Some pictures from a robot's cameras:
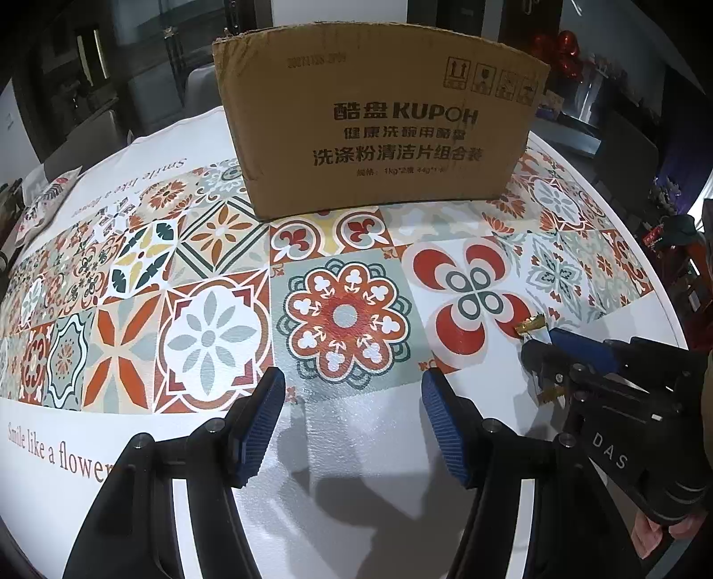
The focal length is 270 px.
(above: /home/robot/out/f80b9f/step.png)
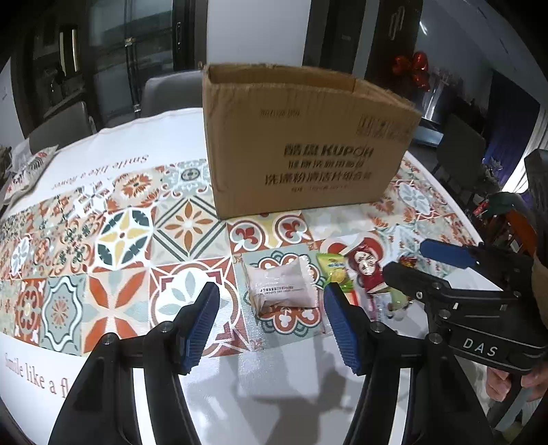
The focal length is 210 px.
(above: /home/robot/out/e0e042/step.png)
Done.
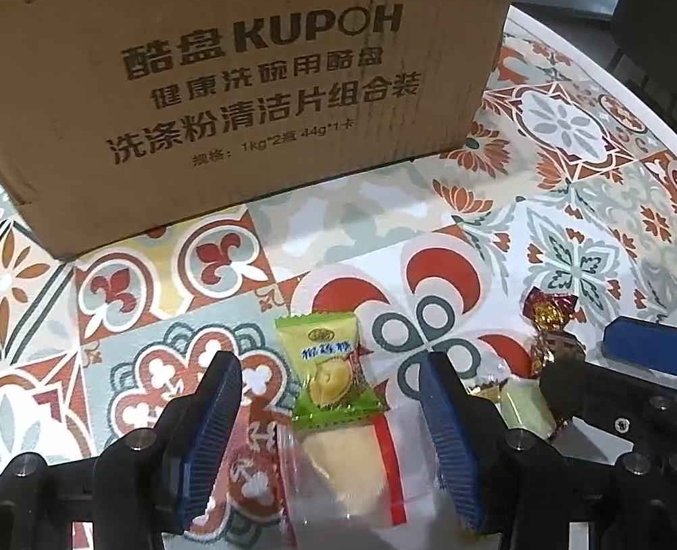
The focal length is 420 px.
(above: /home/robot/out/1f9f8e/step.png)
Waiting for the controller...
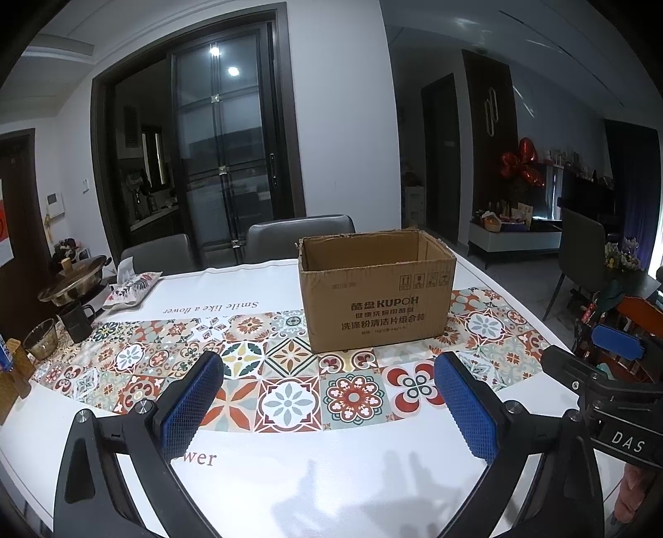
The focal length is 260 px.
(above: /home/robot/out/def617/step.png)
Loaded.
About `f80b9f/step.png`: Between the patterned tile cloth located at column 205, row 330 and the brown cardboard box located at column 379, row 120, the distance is eighteen centimetres.
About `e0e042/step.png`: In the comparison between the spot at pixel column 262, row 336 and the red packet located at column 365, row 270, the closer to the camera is the spot at pixel column 262, row 336.
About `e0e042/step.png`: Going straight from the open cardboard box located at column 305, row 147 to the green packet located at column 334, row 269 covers twelve centimetres.
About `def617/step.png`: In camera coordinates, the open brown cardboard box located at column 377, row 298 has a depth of thirty-six centimetres.
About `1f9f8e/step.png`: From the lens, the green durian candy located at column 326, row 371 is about fourteen centimetres away.
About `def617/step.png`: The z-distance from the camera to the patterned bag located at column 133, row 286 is sixty centimetres.
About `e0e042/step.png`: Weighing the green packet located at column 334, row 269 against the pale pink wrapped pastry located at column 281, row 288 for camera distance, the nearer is the pale pink wrapped pastry.
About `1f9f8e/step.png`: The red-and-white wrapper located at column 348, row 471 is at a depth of thirteen centimetres.
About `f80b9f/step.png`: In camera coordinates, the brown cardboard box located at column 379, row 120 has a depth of fifteen centimetres.
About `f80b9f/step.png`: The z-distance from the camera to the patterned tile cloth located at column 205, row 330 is sixteen centimetres.
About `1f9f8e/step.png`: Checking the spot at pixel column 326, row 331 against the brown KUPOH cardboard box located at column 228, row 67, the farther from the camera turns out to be the spot at pixel column 326, row 331.
